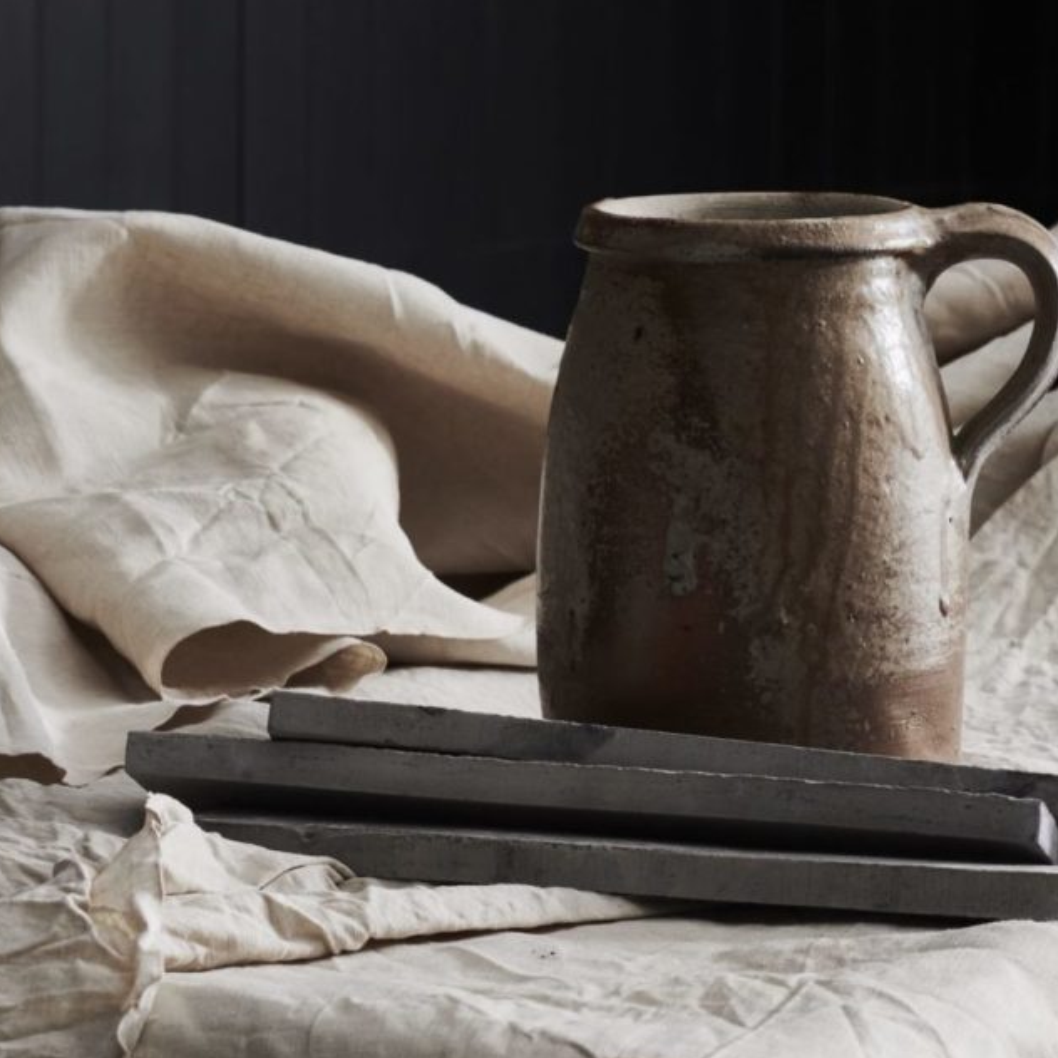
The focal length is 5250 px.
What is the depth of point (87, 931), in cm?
155.6
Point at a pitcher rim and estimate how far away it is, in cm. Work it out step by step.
Location: (754, 223)
Endpoints: (575, 226), (931, 223)
Apparent size = √((931 - 575)² + (226 - 223)²) = 356 px
Real size ≈ 11.7 cm
Distance = focal length × real size / apparent size = 5250 × 11.7 / 356 = 172.5 cm
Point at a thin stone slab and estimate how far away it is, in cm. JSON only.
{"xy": [591, 801], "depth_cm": 166.3}
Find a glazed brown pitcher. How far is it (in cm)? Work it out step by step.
Location: (769, 466)
Endpoints: (713, 734), (836, 195)
Apparent size = √((836 - 713)² + (734 - 195)²) = 553 px
Real size ≈ 18.1 cm
Distance = focal length × real size / apparent size = 5250 × 18.1 / 553 = 171.8 cm
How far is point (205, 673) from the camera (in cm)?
192.4
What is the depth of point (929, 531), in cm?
173.1
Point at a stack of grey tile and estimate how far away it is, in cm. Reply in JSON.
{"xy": [662, 816], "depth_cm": 165.7}
